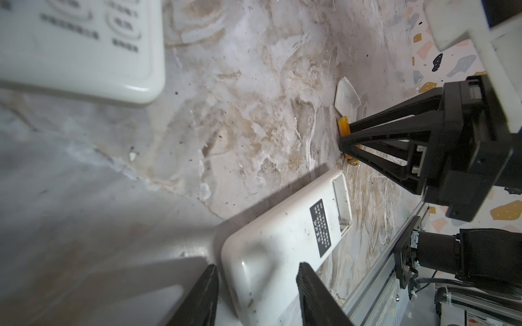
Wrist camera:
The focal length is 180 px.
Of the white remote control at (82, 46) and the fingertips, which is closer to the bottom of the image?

The fingertips are nearer the bottom of the image than the white remote control at (82, 46).

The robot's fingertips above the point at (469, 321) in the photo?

Yes.

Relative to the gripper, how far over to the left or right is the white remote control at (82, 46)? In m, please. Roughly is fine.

0.05m left or so.

